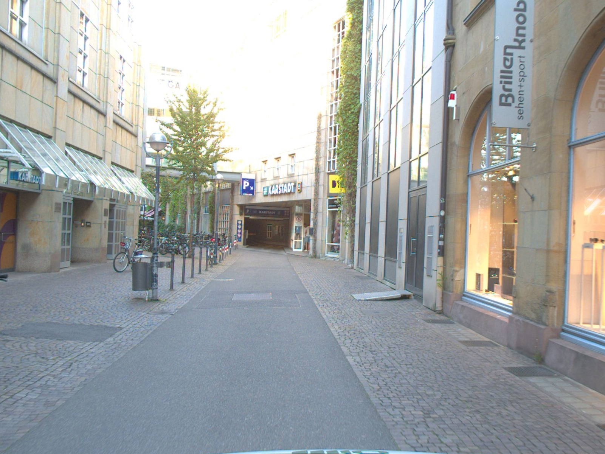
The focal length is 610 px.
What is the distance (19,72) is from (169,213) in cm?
5227

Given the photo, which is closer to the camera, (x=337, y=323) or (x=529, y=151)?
(x=529, y=151)

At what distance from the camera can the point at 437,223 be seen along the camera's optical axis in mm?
11968

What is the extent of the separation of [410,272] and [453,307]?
3.62 metres

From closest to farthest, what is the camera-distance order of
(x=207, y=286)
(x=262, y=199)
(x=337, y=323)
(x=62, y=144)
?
(x=337, y=323) → (x=207, y=286) → (x=62, y=144) → (x=262, y=199)

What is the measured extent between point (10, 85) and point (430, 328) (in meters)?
11.9

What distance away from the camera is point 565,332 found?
7.18 meters

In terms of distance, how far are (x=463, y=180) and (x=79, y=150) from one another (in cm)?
1454

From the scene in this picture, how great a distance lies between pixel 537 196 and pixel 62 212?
1540cm

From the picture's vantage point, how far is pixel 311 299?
13.5 meters

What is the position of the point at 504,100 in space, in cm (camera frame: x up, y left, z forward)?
(153, -257, 772)

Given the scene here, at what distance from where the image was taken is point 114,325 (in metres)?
9.98

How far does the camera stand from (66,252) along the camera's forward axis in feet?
67.5

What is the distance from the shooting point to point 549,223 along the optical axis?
737 cm

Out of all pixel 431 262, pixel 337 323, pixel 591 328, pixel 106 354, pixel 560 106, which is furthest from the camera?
pixel 431 262

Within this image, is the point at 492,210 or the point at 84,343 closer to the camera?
the point at 84,343

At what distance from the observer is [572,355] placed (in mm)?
6674

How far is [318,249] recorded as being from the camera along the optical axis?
34416 millimetres

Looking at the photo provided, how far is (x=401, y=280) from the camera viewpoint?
50.1 feet

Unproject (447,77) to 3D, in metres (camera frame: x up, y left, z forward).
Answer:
(2.74, -2.79, 11.70)

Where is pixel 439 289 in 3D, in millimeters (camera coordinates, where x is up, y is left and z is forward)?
(-1126, -2611, 11589)

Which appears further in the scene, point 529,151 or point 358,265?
point 358,265

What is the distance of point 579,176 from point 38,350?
689cm
